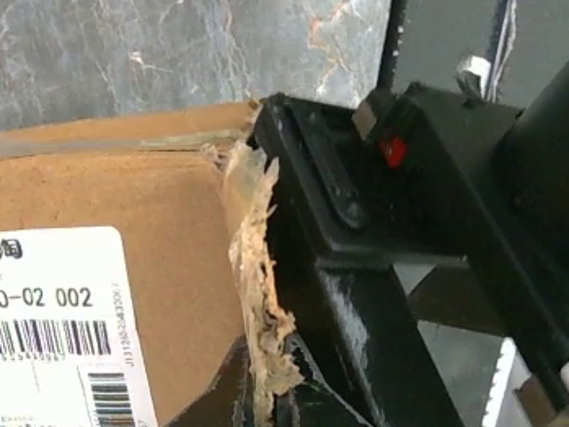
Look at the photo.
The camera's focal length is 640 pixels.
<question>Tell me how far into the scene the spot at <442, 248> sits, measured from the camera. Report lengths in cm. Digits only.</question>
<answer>14.8</answer>
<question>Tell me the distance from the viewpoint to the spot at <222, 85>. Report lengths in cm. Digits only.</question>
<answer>31.4</answer>
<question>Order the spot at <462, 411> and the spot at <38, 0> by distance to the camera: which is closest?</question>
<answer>spot at <38, 0></answer>
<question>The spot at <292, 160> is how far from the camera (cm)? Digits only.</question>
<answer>14.7</answer>
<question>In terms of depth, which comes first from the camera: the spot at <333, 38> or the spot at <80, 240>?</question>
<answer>spot at <80, 240></answer>
